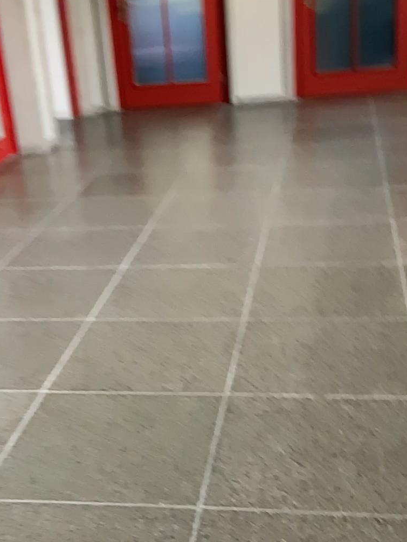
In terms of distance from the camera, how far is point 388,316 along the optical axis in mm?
3611

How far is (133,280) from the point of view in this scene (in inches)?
166

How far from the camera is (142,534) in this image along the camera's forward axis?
2.35 meters

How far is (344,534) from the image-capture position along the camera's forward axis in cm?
230

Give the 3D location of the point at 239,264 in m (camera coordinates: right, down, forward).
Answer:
(0.18, -0.03, 4.33)

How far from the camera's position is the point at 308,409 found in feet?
9.60

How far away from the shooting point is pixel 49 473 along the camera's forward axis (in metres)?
2.66

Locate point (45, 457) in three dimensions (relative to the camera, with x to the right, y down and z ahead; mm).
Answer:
(-509, 603, 2746)

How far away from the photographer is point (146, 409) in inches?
118

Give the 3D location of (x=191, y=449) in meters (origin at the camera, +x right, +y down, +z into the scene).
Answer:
(-0.04, 0.57, 2.74)

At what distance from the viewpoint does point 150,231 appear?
4905mm

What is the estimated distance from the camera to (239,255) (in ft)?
14.6
